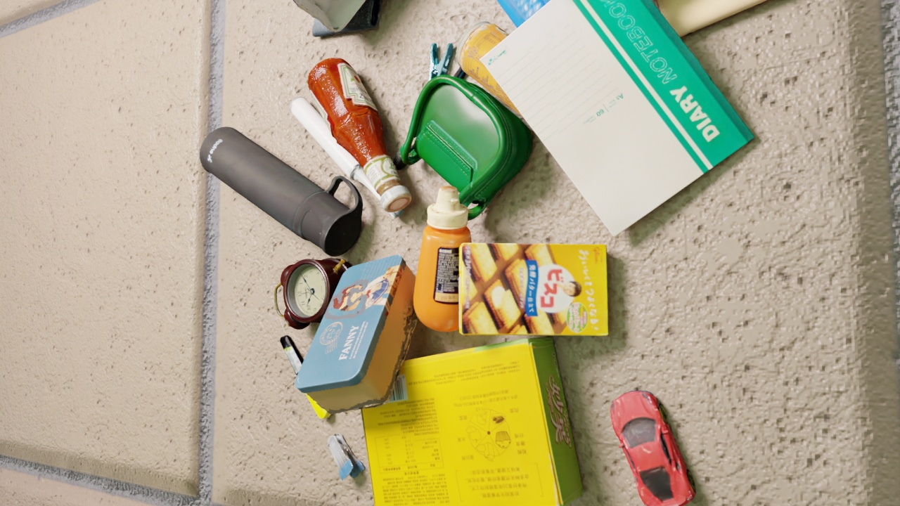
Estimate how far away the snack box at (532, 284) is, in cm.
61.4
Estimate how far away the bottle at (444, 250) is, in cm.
65.7
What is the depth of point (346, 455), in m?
0.749
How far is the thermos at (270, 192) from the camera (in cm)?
80.9
